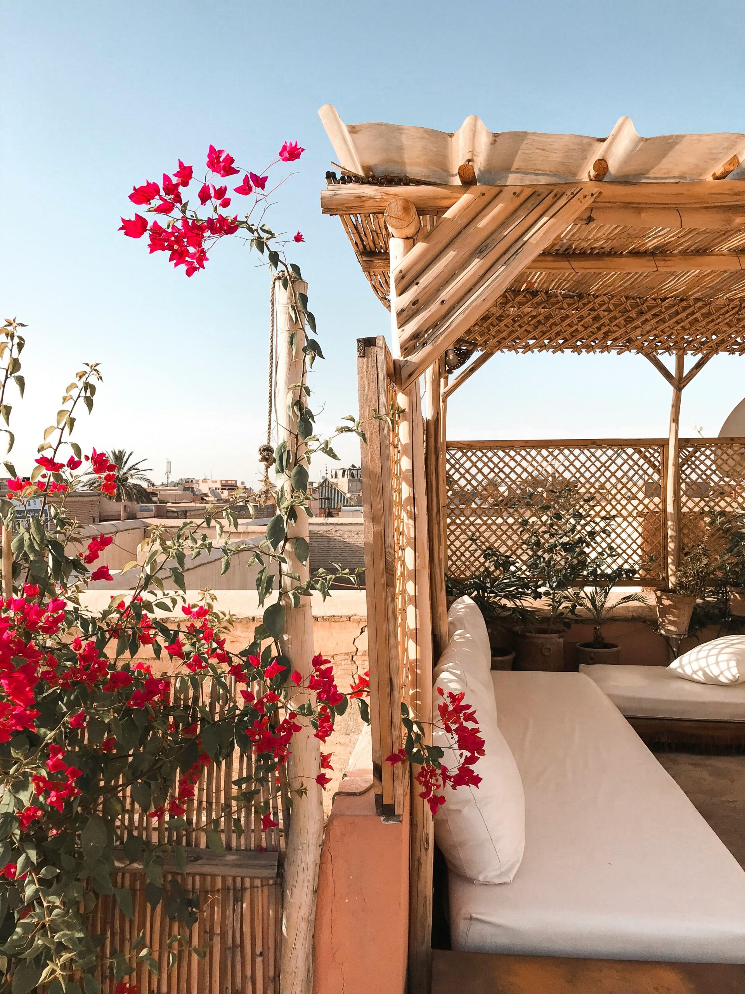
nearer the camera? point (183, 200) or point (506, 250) Point (183, 200)
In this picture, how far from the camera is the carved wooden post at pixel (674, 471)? 3.90 m
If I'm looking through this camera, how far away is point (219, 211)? 1.15 m
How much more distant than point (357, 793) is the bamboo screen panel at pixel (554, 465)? 2.54 m
